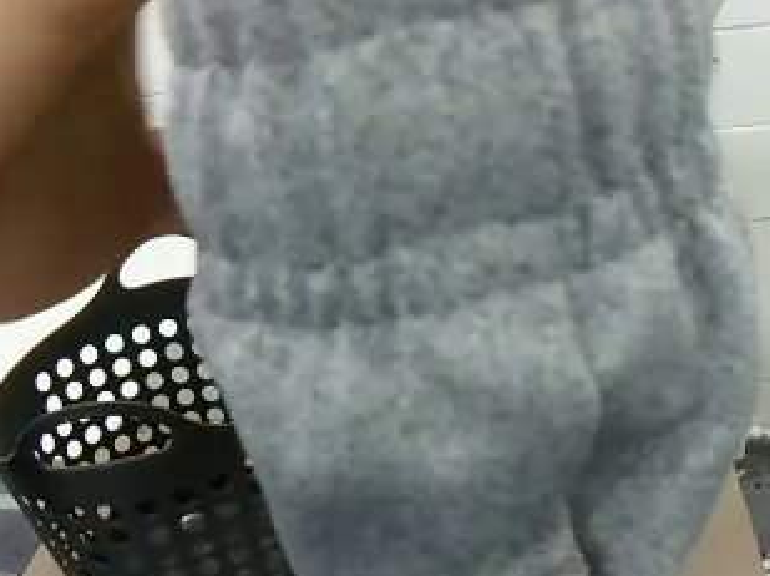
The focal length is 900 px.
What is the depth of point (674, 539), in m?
0.083
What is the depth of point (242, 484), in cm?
51.8
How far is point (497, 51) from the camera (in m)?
0.070
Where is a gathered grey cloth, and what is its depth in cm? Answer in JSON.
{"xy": [472, 297], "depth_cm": 7.5}
